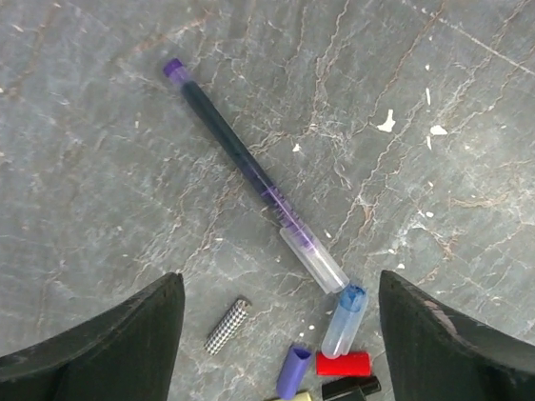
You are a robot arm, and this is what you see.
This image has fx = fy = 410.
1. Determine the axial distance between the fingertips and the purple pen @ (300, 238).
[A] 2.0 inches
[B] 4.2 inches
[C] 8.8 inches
A
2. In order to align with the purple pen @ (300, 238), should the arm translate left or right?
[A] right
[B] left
A
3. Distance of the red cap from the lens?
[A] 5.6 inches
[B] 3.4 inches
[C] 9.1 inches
C
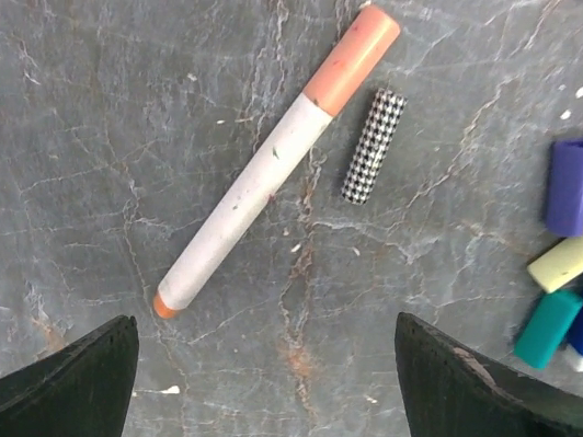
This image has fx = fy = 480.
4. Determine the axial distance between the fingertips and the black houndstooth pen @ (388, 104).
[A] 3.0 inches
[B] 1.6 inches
B
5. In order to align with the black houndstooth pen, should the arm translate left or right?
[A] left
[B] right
B
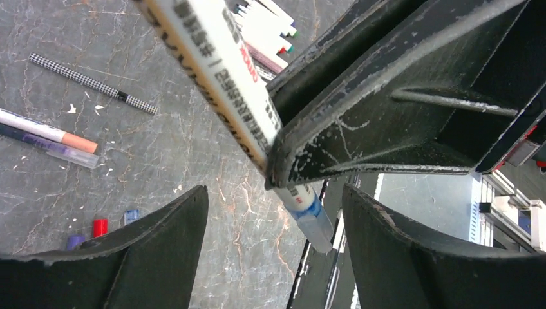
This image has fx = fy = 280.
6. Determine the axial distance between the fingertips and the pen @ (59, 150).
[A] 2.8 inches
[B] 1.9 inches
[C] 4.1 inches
C
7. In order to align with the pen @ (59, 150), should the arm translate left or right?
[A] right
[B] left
B
